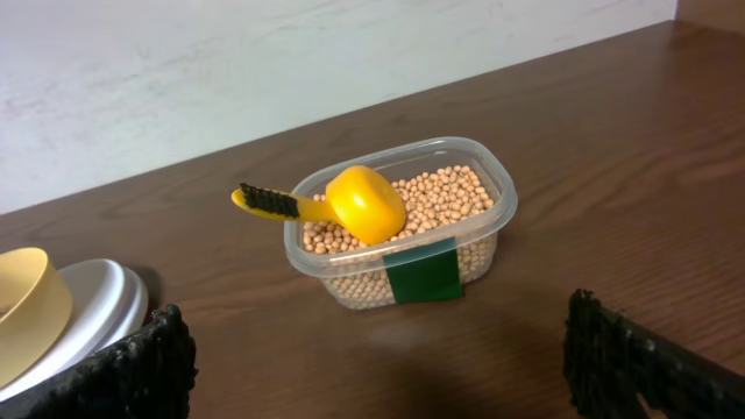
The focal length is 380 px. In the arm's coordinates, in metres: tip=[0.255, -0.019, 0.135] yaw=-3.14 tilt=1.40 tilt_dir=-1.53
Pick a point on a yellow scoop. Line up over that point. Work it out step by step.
Yellow scoop: pixel (363, 204)
Where the gripper would land: below the picture
Error right in the picture ≈ -0.020 m
Error up in the picture ≈ 0.158 m
Picture right, in the arm's axes = (cos(yaw), sin(yaw)) = (cos(-3.14), sin(-3.14)) = (-1.000, -0.002)
Picture up, in the arm's axes = (-sin(yaw), cos(yaw)) = (0.002, -1.000)
Move = error right × picture right + error up × picture up = -0.020 × (-1.000, -0.002) + 0.158 × (0.002, -1.000) = (0.020, -0.158) m
Target = tip + move = (0.255, -0.019) + (0.020, -0.158) = (0.275, -0.177) m
Length of the move = √(0.020² + (-0.158)²) = 0.159 m
Lined up before the move (within 0.02 m)? 0.159 ≥ 0.02, so no
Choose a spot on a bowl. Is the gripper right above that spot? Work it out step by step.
Bowl: pixel (35, 292)
Where the gripper would land: below the picture
Error right in the picture ≈ -0.254 m
Error up in the picture ≈ 0.120 m
Picture right, in the arm's axes = (cos(yaw), sin(yaw)) = (cos(-3.14), sin(-3.14)) = (-1.000, -0.002)
Picture up, in the arm's axes = (-sin(yaw), cos(yaw)) = (0.002, -1.000)
Move = error right × picture right + error up × picture up = -0.254 × (-1.000, -0.002) + 0.120 × (0.002, -1.000) = (0.254, -0.119) m
Target = tip + move = (0.255, -0.019) + (0.254, -0.119) = (0.509, -0.138) m
Length of the move = √(0.254² + (-0.119)²) = 0.280 m
Lined up (within 0.02 m)? 0.280 ≥ 0.02, so no
